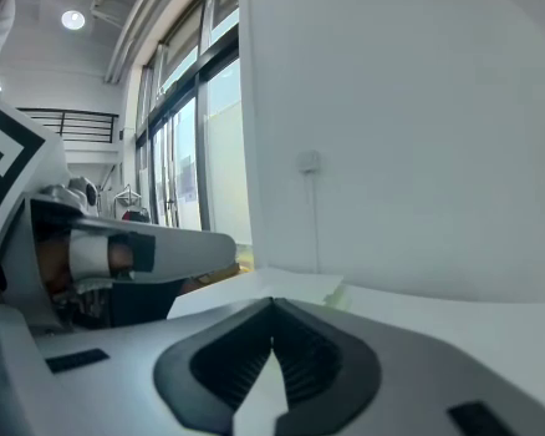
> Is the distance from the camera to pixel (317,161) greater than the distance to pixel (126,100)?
nope
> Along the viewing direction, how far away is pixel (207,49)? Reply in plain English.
Pixel (207,49) is at a depth of 5.0 ft.
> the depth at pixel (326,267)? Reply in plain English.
The estimated depth of pixel (326,267) from the camera is 2.6 ft.
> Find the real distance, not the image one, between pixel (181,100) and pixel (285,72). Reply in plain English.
distance from pixel (181,100) to pixel (285,72) is roughly 6.6 ft
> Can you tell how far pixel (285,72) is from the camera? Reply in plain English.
The z-distance from the camera to pixel (285,72) is 2.5 ft.
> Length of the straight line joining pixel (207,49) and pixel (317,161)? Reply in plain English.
Pixel (207,49) and pixel (317,161) are 6.5 ft apart.
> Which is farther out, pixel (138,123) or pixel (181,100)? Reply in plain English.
Comparing pixel (181,100) and pixel (138,123), the more distant object is pixel (138,123).
